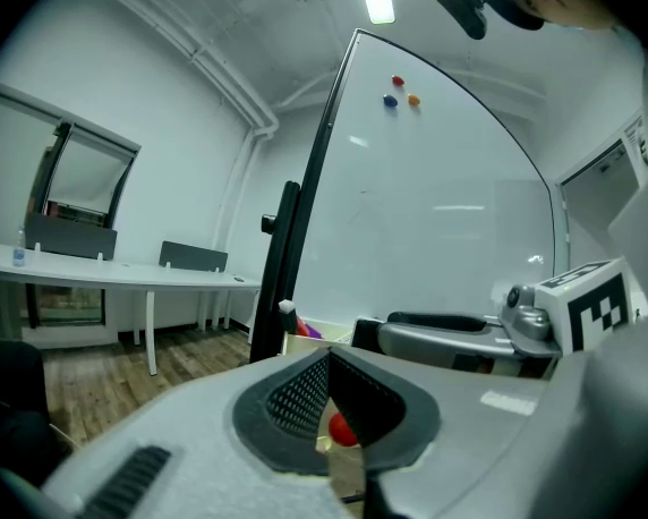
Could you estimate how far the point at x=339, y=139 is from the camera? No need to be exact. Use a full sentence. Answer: Along the camera's viewing axis, the point at x=339, y=139 is 9 in out.
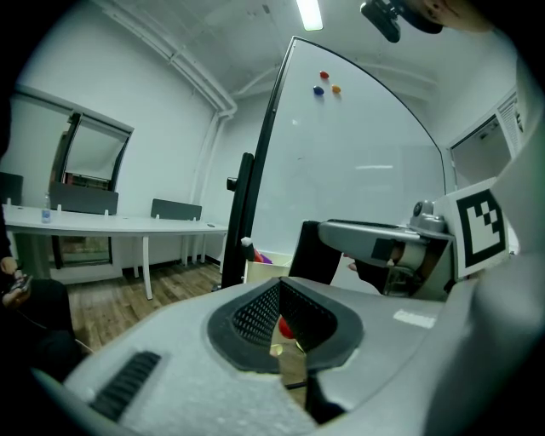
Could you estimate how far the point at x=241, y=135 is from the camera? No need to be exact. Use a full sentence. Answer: Along the camera's viewing axis, the point at x=241, y=135 is 78 in out.
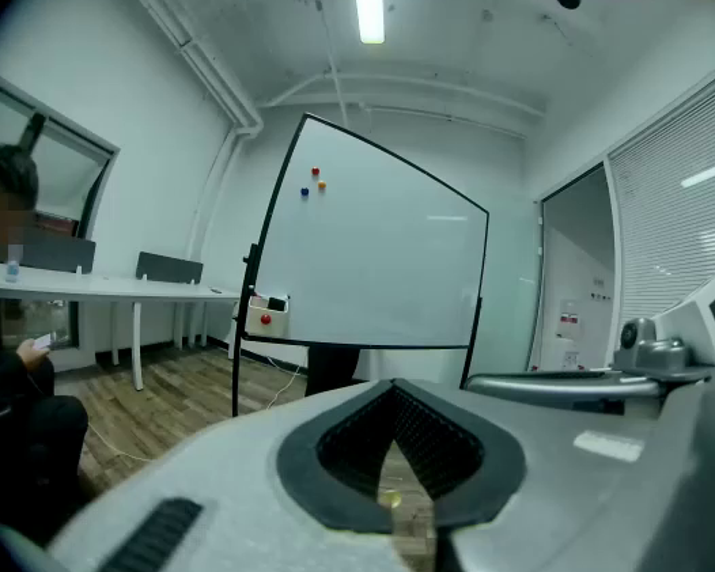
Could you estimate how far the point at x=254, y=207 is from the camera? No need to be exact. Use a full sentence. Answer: Along the camera's viewing axis, the point at x=254, y=207 is 89 in out.
